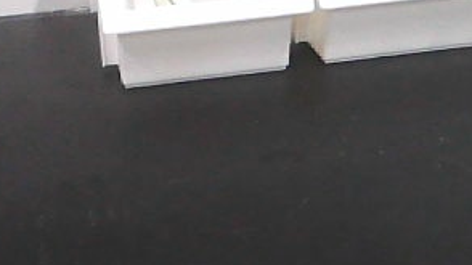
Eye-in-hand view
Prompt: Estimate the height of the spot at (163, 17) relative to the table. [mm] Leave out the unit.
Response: 62

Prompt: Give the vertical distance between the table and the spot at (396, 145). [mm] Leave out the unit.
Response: 0

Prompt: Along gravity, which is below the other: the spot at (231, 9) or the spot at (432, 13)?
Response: spot at (432, 13)

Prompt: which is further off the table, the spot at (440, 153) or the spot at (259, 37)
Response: spot at (259, 37)

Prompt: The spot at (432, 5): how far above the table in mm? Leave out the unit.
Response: 43

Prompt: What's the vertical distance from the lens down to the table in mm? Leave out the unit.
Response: 250

